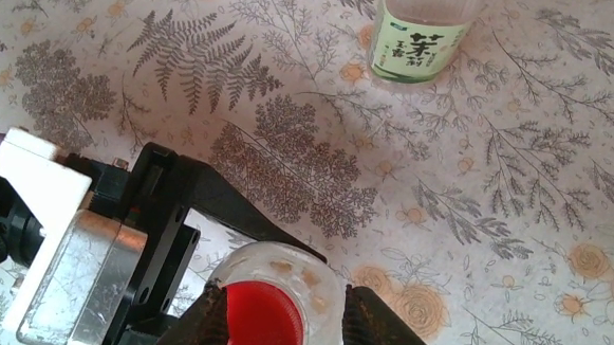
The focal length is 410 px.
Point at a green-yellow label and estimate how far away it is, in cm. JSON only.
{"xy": [417, 47], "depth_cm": 28.1}
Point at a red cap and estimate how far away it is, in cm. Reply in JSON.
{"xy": [265, 342], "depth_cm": 11.0}
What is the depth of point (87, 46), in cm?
41.0
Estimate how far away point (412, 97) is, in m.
0.367
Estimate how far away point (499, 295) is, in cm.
32.6
